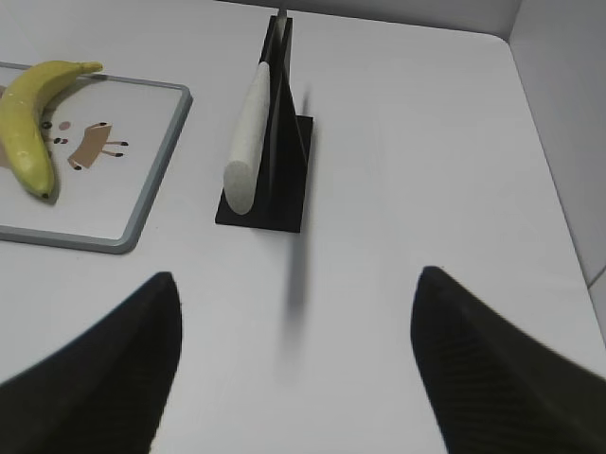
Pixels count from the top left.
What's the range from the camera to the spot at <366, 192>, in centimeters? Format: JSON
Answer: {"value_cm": 45.8}
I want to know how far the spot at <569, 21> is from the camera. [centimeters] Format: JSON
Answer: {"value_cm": 48.6}
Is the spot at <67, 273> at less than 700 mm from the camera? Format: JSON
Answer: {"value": true}
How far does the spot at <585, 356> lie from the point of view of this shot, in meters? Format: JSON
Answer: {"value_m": 0.371}
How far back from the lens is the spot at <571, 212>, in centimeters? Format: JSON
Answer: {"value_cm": 45.0}
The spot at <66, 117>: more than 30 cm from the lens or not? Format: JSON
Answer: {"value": true}
